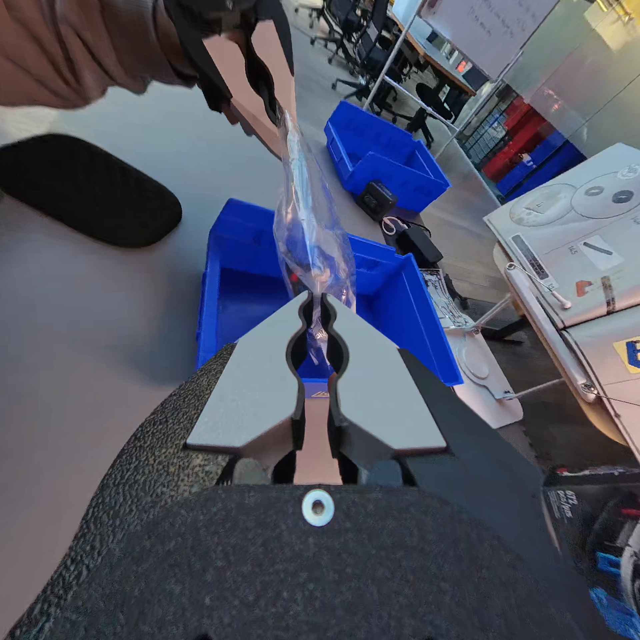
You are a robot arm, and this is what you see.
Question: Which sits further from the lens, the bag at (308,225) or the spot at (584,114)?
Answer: The farther one is the spot at (584,114).

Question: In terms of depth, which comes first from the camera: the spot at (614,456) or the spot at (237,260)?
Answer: That would be the spot at (237,260).

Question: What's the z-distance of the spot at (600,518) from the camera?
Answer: Roughly 0.360 meters.

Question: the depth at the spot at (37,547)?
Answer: Around 0.188 meters.

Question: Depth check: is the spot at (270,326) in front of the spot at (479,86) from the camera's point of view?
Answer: Yes

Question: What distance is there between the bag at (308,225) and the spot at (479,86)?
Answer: I get 4.161 meters.

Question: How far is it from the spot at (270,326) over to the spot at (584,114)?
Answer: I'd say 4.993 meters.

